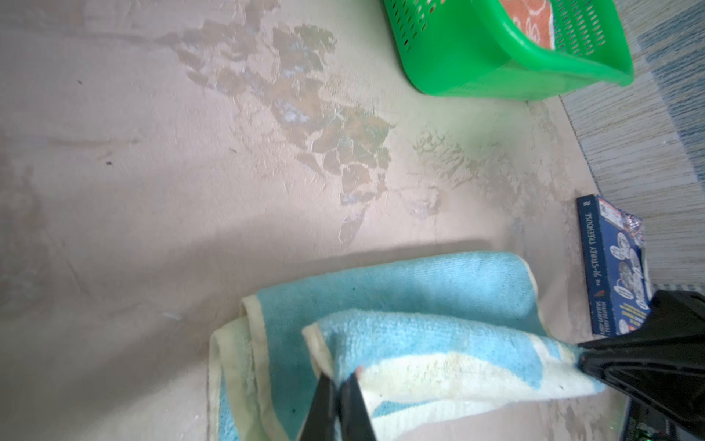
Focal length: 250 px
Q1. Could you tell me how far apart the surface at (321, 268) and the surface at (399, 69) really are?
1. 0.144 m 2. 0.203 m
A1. 2.

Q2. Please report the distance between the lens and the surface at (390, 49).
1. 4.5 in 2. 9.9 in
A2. 2.

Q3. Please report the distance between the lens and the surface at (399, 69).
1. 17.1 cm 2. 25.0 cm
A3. 2.

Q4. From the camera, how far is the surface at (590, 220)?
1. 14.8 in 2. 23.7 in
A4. 1.

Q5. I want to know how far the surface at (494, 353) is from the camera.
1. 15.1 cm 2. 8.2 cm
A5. 1.

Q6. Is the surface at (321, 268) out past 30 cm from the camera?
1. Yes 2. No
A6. 2.

